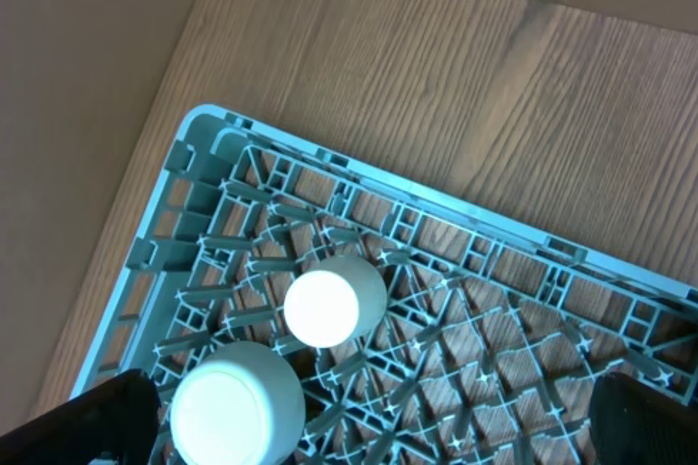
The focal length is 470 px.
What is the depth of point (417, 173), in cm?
46.2
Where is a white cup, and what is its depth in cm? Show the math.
Pixel: (239, 397)
Edges: (181, 456), (293, 372)
Size in pixels = sqrt((293 - 181)^2 + (456 - 372)^2) = 140 px
Actual size: about 11.4 cm
Distance = focal length * actual size / size in pixels = 470 * 11.4 / 140 = 38.3 cm
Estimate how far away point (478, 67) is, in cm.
45.6
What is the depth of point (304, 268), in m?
0.476
